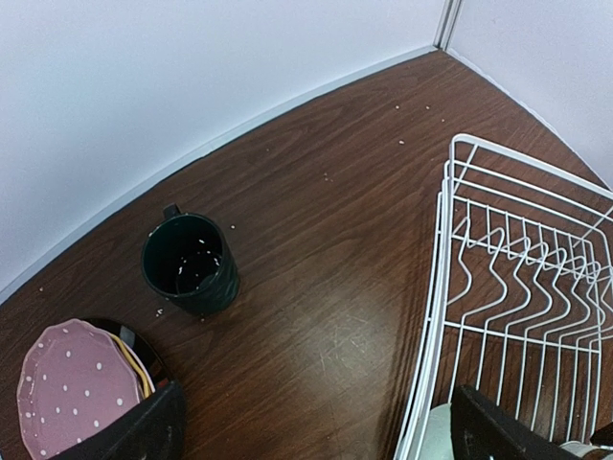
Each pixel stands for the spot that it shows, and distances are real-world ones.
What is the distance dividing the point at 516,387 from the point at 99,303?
528mm

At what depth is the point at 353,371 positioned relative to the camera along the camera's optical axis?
12.66 inches

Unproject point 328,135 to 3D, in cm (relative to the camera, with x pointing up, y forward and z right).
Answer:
(15.8, 47.2, 2.0)

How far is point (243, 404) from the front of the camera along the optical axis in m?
0.303

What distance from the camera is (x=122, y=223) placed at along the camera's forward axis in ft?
1.308

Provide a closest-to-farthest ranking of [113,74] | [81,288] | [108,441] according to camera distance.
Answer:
[108,441]
[113,74]
[81,288]

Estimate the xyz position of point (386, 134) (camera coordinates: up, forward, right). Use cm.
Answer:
(16.4, 47.6, 11.1)

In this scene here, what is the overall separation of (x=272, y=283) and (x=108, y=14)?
1.186ft

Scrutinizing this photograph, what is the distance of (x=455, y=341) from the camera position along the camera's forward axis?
33.5 centimetres

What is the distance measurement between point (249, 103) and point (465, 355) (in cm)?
46.9

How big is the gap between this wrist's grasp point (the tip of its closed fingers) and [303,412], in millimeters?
243

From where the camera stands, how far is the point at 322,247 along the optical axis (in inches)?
15.22

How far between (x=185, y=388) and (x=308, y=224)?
0.243 metres

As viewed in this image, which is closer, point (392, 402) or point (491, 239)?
point (392, 402)

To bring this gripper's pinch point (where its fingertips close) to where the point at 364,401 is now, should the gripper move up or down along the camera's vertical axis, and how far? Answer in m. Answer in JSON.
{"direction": "down", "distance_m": 0.115}

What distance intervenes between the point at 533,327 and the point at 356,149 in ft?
1.146

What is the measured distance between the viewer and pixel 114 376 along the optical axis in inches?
9.95

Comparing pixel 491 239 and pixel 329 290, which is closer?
pixel 329 290

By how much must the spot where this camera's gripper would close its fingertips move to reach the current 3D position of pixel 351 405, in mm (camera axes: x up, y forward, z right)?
(-119, 212, 37)

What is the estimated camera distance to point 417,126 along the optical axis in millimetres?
489

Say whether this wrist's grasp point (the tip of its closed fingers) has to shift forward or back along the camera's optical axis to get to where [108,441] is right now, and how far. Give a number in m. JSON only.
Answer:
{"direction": "back", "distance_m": 0.038}

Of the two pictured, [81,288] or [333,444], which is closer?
[333,444]

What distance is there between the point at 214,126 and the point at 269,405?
0.398 m

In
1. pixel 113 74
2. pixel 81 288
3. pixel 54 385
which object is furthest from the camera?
pixel 81 288

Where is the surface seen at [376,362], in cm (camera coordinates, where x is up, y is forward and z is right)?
(-13.2, 32.6, 6.7)

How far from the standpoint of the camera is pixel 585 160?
488 mm

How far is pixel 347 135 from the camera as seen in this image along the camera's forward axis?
473 mm
